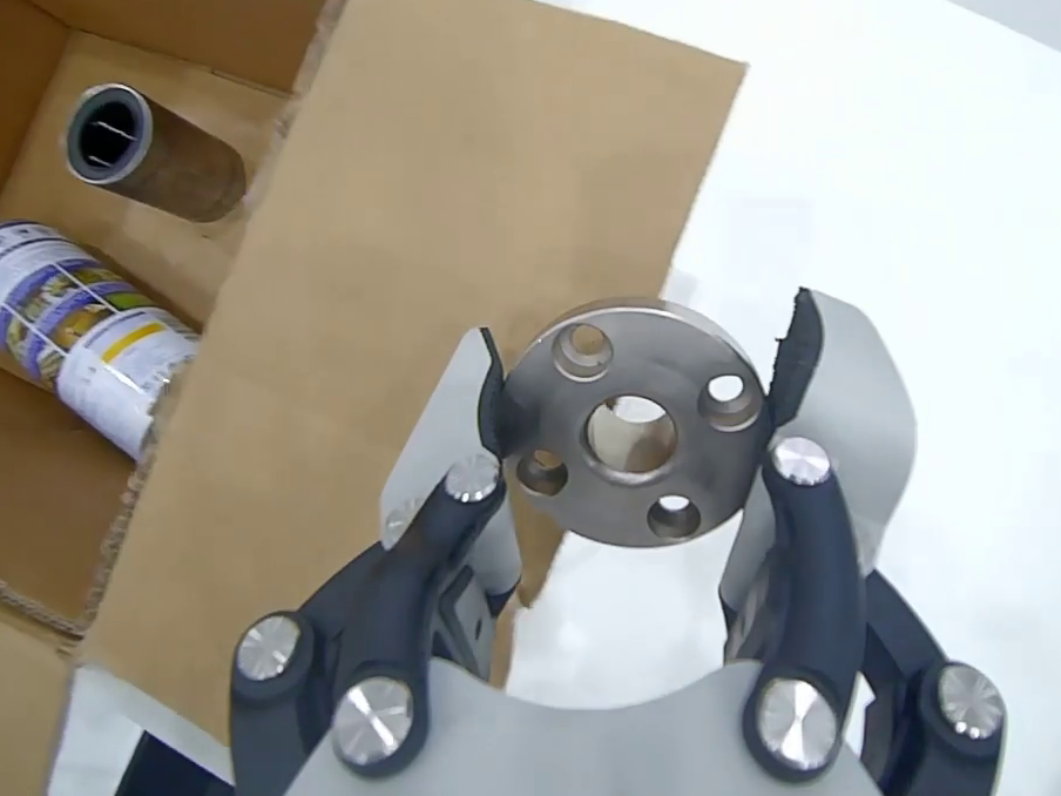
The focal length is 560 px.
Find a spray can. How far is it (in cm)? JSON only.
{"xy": [41, 299], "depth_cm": 26.6}
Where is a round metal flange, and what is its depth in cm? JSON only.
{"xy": [594, 377], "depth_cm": 10.6}
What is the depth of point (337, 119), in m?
0.164
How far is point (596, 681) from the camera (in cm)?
30.3
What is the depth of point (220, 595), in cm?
16.0
